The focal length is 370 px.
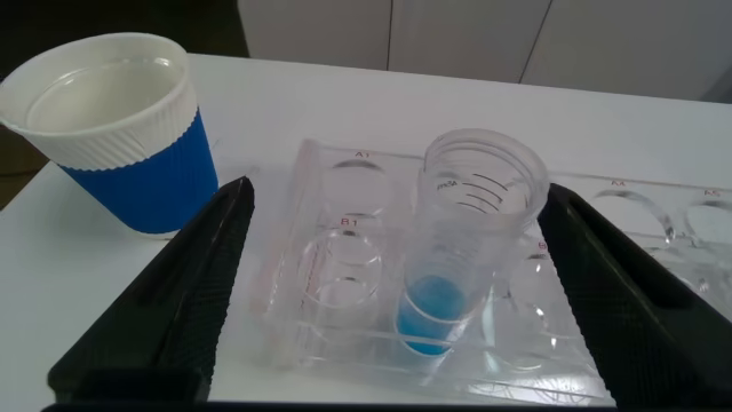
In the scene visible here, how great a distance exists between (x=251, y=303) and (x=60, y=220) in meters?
0.14

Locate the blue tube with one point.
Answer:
[459, 269]

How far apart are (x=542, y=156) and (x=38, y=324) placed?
316 millimetres

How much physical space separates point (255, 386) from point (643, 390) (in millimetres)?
150

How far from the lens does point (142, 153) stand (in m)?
0.16

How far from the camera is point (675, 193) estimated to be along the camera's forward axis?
0.24m

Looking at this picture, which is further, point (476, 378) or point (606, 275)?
point (476, 378)

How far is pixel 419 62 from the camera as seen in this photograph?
1.09 meters

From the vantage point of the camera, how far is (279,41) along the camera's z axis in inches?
36.70

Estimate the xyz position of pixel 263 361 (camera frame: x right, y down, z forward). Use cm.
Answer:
(-4.6, 7.4, 17.6)

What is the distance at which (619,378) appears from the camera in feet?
0.26

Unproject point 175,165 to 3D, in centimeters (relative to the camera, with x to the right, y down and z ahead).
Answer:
(-8.9, -1.9, 17.8)

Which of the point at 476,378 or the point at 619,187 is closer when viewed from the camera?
the point at 476,378

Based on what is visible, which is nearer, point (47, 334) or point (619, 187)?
point (47, 334)

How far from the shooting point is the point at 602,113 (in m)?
0.28

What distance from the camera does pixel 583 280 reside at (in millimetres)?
92

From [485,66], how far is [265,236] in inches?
40.63

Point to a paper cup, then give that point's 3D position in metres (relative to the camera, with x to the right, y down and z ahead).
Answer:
(114, 126), at (-0.098, -0.031, 0.147)

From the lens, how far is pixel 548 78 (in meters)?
1.00
